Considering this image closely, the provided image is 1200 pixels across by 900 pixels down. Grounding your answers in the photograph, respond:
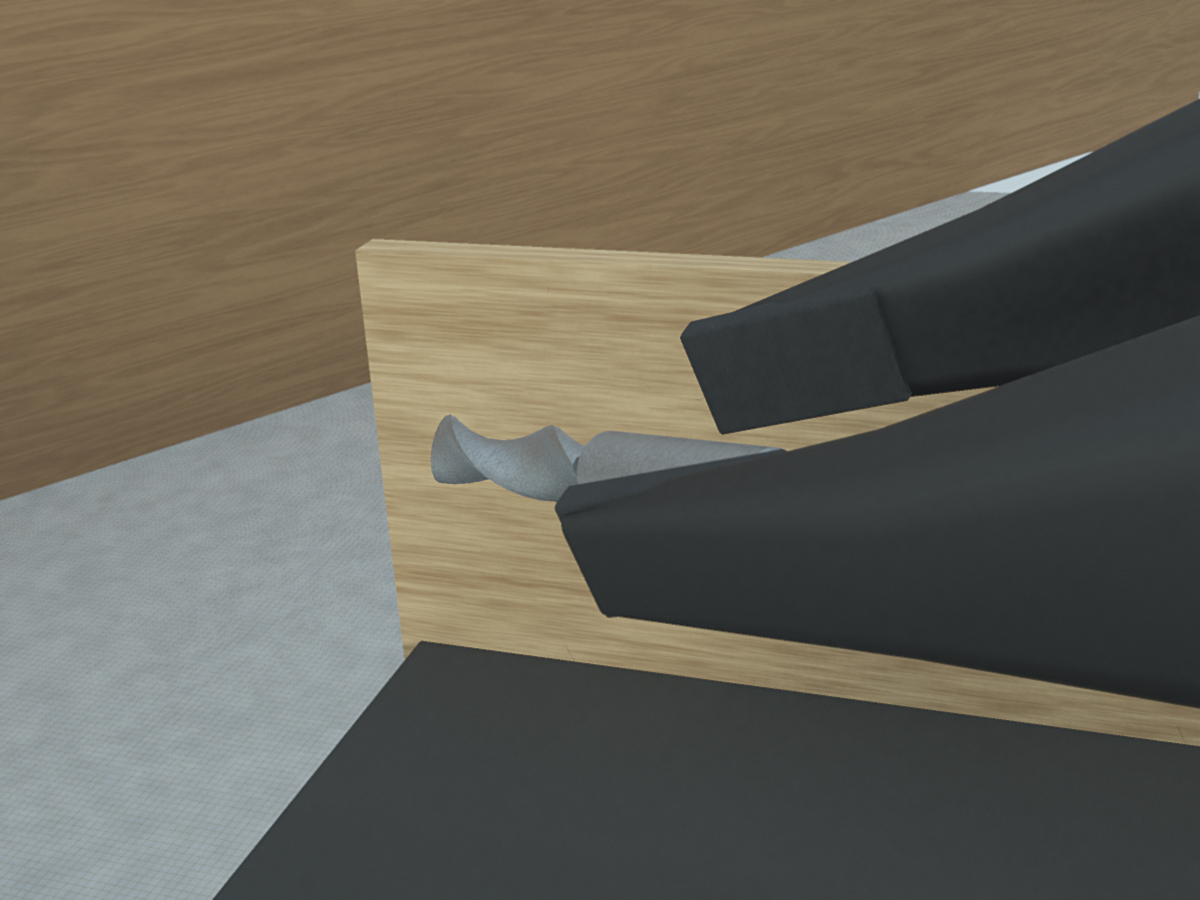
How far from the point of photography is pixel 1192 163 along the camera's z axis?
0.676ft

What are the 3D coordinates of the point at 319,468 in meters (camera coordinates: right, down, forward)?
(-0.543, 0.036, 2.893)

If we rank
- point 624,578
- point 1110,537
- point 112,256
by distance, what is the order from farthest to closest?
point 112,256 → point 624,578 → point 1110,537

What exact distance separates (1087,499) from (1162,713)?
0.623 m

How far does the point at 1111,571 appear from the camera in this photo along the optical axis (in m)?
0.155

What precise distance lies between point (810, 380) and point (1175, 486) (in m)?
0.102

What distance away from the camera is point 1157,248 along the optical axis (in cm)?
21.2

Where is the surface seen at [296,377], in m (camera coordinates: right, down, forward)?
(-0.645, -0.154, 3.172)

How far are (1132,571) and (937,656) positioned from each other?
2.9 cm

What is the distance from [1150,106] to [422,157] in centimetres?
292.3

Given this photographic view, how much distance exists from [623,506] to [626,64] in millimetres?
3433

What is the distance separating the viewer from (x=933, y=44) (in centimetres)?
420.6

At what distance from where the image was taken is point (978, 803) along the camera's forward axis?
69.0 cm

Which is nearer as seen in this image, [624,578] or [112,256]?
[624,578]

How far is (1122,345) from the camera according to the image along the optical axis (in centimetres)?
16.2

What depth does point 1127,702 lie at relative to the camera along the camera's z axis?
0.724 metres

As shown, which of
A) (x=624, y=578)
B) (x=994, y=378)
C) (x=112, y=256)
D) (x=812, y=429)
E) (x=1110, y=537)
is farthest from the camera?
(x=112, y=256)

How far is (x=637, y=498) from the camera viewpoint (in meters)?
0.199

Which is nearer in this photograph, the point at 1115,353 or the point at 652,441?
the point at 1115,353

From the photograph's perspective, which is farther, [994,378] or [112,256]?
[112,256]

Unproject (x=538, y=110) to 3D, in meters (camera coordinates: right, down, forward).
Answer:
(-0.139, -0.769, 3.381)

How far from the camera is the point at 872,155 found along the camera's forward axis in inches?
164.32

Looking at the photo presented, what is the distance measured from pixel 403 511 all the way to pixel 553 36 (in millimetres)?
2712
